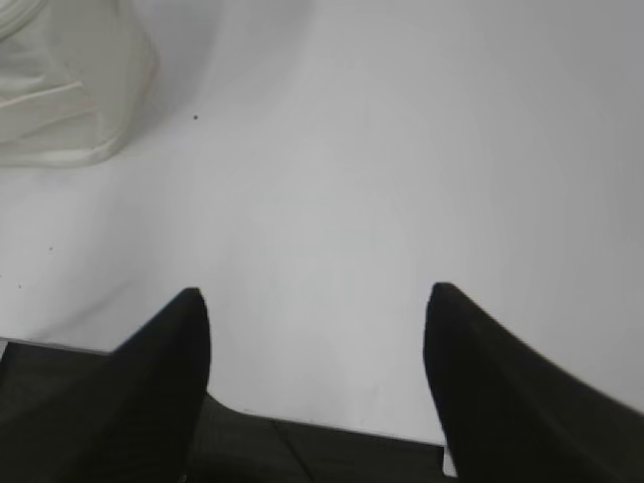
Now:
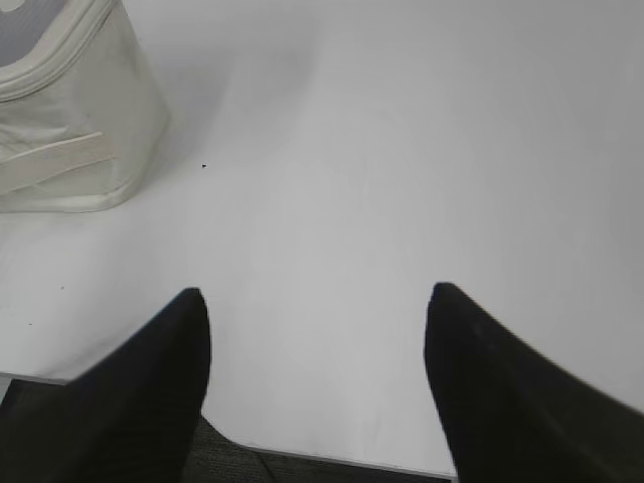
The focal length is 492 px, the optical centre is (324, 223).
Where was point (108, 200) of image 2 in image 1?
[94, 155]
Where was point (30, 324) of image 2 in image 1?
[18, 285]
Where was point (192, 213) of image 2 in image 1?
[184, 170]
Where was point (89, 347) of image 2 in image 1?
[79, 310]
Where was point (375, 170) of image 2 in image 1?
[380, 124]
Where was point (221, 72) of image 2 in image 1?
[215, 12]
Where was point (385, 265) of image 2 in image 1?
[388, 227]
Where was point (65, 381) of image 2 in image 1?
[56, 344]
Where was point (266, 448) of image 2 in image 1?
[261, 414]
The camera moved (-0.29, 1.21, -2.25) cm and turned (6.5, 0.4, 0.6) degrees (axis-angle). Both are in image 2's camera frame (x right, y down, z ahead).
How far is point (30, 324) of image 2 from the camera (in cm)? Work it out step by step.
Match in image 1: (18, 285)
Lens distortion: small
With the camera's turn undone = (18, 285) rotated by (-6.5, -0.4, -0.6) degrees = (8, 347)
Parallax in y = 347 − 324 = 23 px
Pixels from centre = 347 − 223 = 124 px
Depth = (focal length × move down − pixels from centre × move ahead) / parallax = (492 × 1.21 − 124 × (-2.25)) / 23 = (595.32 − (-279)) / 23 = 874.32 / 23 = 38.0 cm
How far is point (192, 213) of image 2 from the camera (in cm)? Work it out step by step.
Match in image 1: (184, 170)
Lens distortion: small
With the camera's turn undone = (184, 170) rotated by (-6.5, -0.4, -0.6) degrees = (181, 227)
Parallax in y = 227 − 213 = 14 px
Pixels from centre = 227 − 223 = 4 px
Depth = (focal length × move down − pixels from centre × move ahead) / parallax = (492 × 1.21 − 4 × (-2.25)) / 14 = (595.32 − (-9)) / 14 = 604.32 / 14 = 43.2 cm
